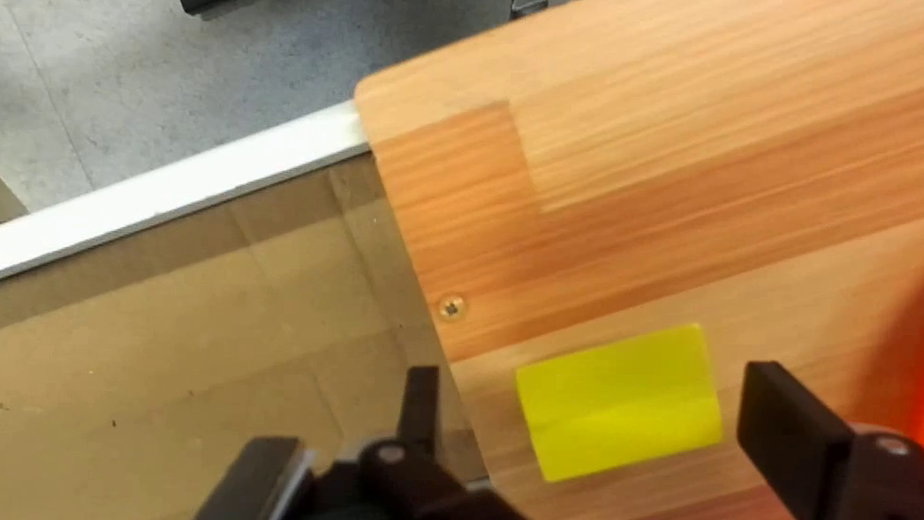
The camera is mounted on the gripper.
What's the distance from my viewpoint to the yellow block? Reply in plain English.
Answer: Depth: 19.3 cm.
What's the minimum gripper opening that fits around the yellow block? Reply in plain English.
Answer: Around 3.6 cm across.
If you measured the yellow block with a tape, what would you get along its longest side? Reply in plain English.
Answer: It's about 5.3 cm long.
